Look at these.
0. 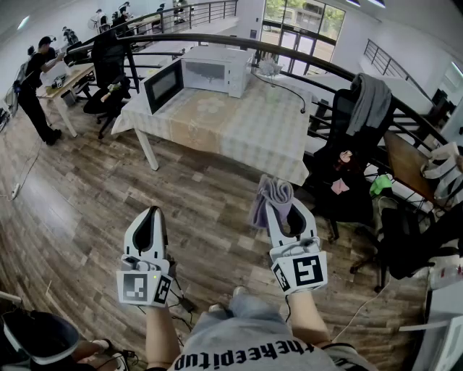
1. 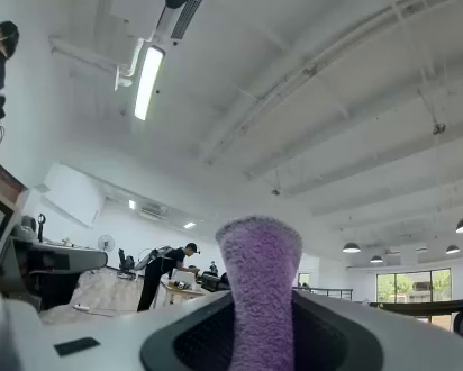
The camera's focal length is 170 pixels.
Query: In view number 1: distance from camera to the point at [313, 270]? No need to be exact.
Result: It's roughly 17 ft from the lens.
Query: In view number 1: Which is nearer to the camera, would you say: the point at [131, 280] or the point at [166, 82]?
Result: The point at [166, 82].
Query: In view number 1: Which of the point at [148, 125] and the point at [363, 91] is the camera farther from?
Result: Probably the point at [148, 125].
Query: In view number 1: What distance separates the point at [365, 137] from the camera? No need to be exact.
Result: That's 8 ft.
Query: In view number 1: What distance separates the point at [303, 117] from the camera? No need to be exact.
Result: It's 9 ft away.
